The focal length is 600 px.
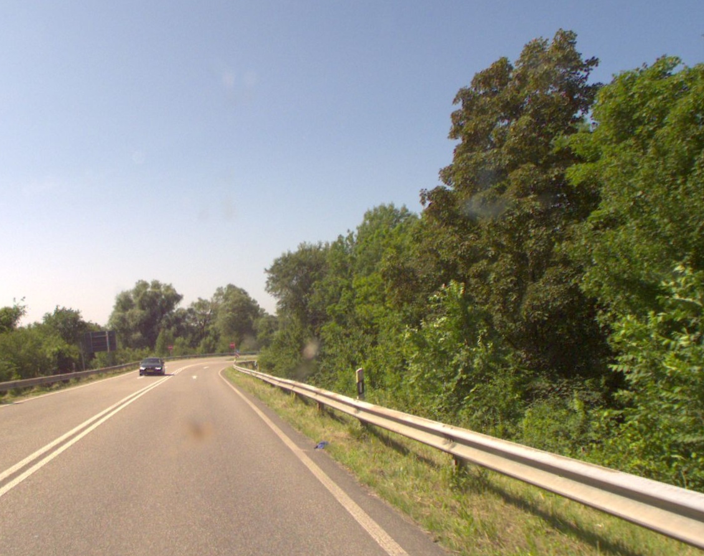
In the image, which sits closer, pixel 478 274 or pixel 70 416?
pixel 70 416

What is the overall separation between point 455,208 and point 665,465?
1736 cm

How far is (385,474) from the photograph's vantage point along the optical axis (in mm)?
7170

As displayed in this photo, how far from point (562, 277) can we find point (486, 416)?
791cm

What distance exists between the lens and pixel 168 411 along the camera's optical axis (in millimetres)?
15120

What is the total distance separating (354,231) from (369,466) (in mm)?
54549

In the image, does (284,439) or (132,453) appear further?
(284,439)

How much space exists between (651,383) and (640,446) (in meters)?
1.03

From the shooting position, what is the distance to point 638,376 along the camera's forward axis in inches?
371

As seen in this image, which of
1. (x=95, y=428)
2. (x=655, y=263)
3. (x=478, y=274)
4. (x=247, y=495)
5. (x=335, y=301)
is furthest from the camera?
(x=335, y=301)

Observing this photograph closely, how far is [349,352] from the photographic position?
103 feet

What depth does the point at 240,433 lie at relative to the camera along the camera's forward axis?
11.4 m

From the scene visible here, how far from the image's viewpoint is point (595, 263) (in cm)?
1341

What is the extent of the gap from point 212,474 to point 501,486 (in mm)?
3411

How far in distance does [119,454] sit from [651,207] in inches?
407

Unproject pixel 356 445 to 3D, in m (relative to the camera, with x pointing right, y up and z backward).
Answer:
(0.01, -2.63, -9.79)

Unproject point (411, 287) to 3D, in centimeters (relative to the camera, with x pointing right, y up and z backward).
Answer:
(197, -45, -2474)

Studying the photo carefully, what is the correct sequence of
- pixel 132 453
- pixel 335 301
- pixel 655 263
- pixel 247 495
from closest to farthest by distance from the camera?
pixel 247 495 < pixel 132 453 < pixel 655 263 < pixel 335 301

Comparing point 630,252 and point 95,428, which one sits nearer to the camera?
point 95,428

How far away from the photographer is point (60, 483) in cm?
638

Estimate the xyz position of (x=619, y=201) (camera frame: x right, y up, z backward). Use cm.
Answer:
(463, 130, -1315)

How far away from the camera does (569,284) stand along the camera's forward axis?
19917 millimetres

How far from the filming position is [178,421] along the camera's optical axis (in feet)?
42.3
